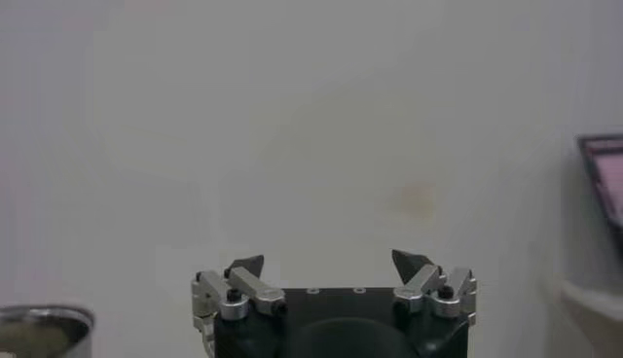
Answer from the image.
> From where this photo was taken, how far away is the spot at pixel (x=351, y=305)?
~5.9 inches
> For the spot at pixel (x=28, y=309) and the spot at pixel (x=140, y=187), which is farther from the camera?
the spot at pixel (x=140, y=187)
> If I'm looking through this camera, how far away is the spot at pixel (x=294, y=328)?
~5.3 inches
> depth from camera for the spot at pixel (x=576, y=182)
~21.8 inches
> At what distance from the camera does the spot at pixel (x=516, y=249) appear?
~21.9 inches
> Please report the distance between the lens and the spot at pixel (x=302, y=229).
~22.3 inches
